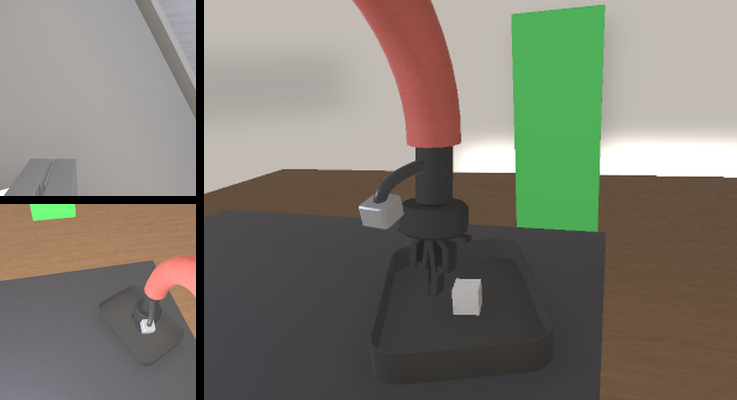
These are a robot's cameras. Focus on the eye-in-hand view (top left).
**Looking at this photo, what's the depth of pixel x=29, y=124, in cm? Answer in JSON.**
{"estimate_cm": 15.0}

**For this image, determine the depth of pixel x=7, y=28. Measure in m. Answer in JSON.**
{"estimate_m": 0.142}

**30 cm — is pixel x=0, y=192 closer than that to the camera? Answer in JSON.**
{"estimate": true}

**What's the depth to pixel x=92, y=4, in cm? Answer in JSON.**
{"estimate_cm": 13.9}

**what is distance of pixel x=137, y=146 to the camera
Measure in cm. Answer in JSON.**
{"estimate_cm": 15.2}

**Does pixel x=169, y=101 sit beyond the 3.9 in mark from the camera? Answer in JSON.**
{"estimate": true}

